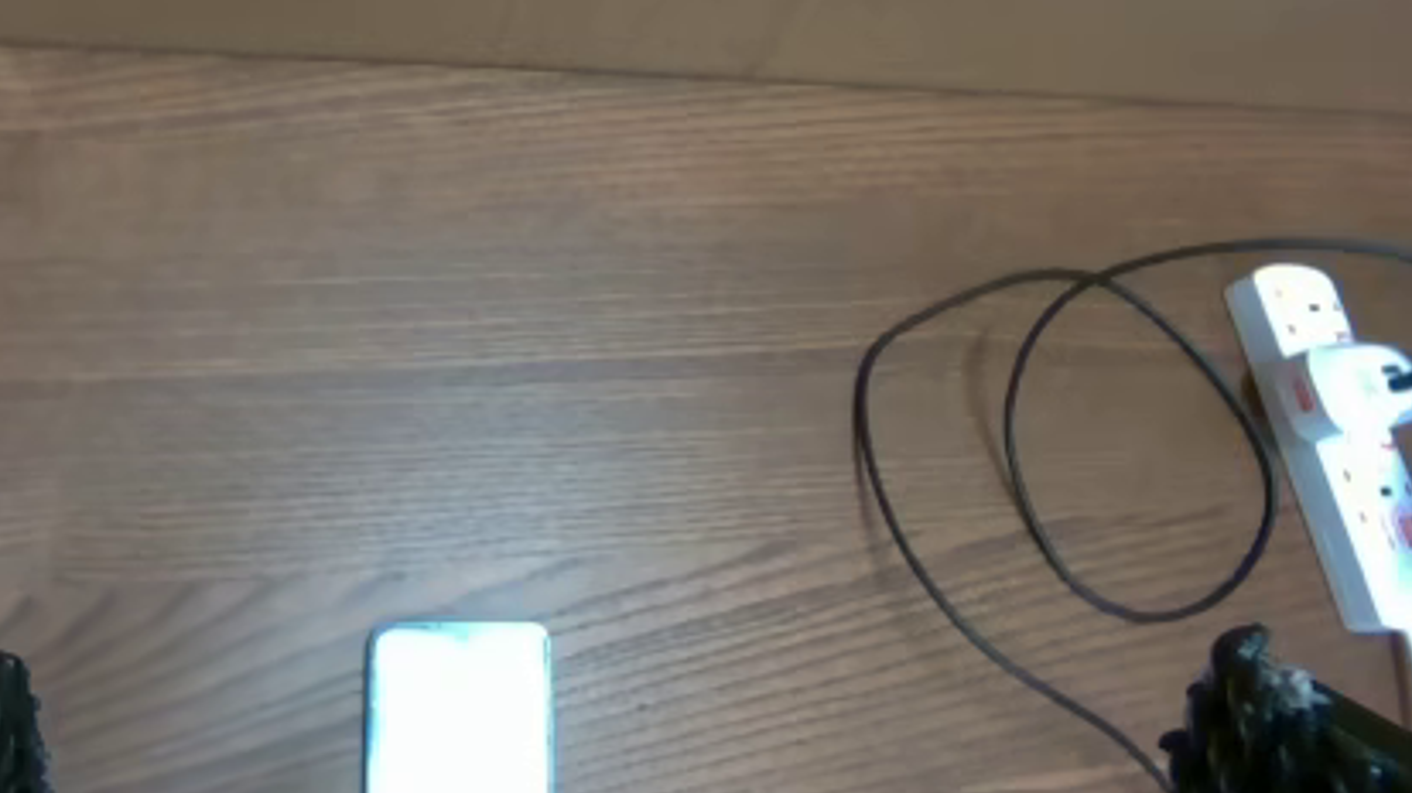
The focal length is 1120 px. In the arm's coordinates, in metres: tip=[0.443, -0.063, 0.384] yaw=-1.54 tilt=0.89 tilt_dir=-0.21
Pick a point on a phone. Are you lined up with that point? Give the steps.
Phone: pixel (459, 695)
Going straight down, the gripper lands at: (299, 771)
Gap right in the picture ≈ 0.062 m
Gap up in the picture ≈ 0.030 m
Picture right, in the arm's axes = (cos(yaw), sin(yaw)) = (cos(-1.54), sin(-1.54)) = (0.031, -1.000)
Picture up, in the arm's axes = (-sin(yaw), cos(yaw)) = (1.000, 0.031)
Move = gap right × picture right + gap up × picture up = 0.062 × (0.031, -1.000) + 0.030 × (1.000, 0.031) = (0.032, -0.061) m
Goal = tip + move = (0.443, -0.063) + (0.032, -0.061) = (0.475, -0.124) m
Length of the move = √(0.032² + (-0.061)²) = 0.069 m
Lined up (within 0.02 m)? 0.069 ≥ 0.02, so no
